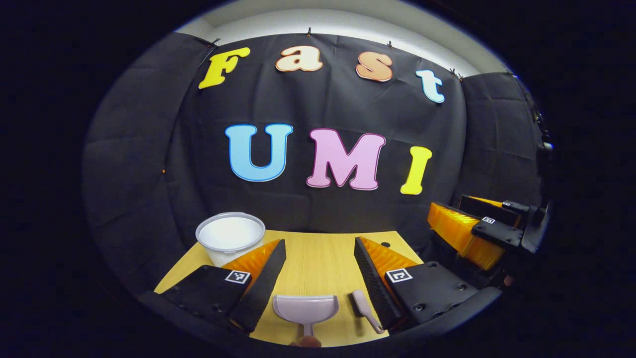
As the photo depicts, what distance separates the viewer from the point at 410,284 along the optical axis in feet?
0.161

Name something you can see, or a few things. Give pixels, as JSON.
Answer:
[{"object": "wooden desktop", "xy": [318, 259]}, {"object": "small broom", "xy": [364, 311]}, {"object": "white garbage bin", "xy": [230, 236]}, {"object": "pale dustpan", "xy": [306, 308]}]

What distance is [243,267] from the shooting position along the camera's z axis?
0.074 m
